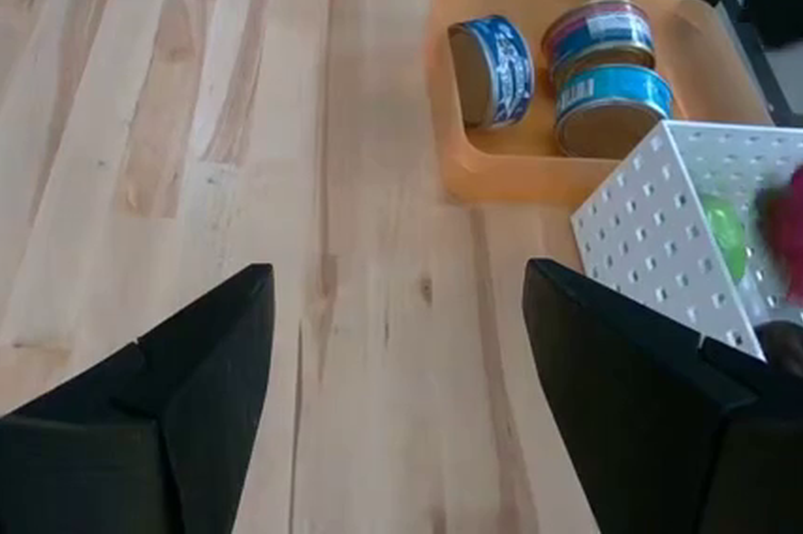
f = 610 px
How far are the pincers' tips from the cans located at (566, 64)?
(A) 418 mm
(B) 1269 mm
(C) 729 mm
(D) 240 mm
(A) 418 mm
